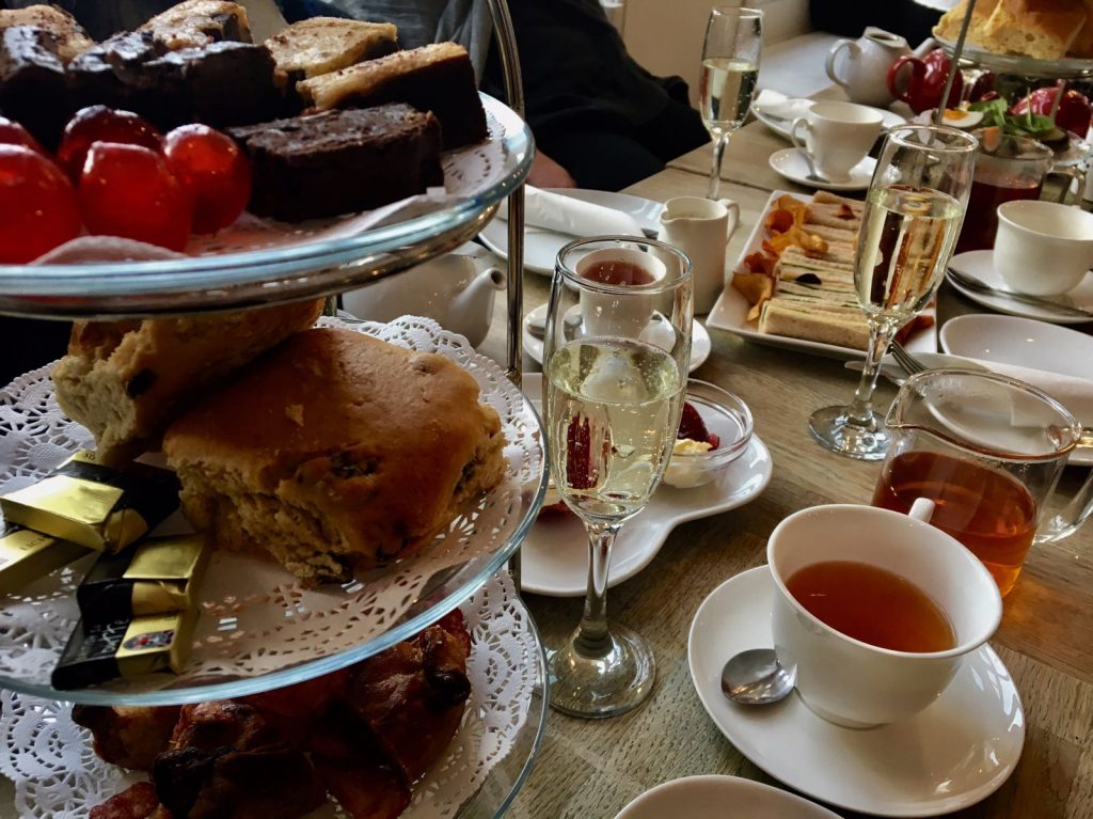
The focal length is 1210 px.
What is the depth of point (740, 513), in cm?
60.2
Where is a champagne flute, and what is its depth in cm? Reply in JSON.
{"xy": [612, 434], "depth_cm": 46.7}
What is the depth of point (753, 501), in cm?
60.9
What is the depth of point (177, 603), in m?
0.378
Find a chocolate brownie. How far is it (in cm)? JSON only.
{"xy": [339, 161], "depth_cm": 36.1}
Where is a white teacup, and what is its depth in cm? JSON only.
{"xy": [856, 662], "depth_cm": 44.1}
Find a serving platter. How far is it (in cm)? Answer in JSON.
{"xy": [747, 330], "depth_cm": 73.7}
